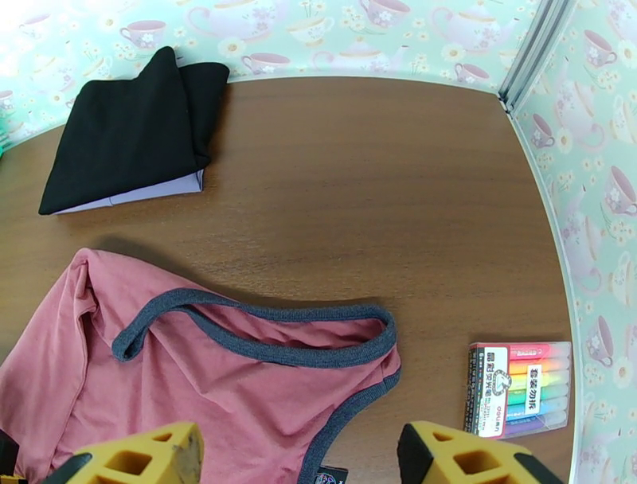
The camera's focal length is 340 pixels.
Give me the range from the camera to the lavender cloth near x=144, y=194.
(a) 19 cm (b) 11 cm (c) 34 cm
(c) 34 cm
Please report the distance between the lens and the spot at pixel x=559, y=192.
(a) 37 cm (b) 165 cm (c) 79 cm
(a) 37 cm
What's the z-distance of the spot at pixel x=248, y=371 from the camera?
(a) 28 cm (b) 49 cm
(a) 28 cm
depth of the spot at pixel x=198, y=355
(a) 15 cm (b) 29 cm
(b) 29 cm
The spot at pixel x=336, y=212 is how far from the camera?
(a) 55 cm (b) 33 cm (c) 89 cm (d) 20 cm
(b) 33 cm
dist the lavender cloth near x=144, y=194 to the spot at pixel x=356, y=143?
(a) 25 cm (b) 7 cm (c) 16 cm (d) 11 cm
(a) 25 cm
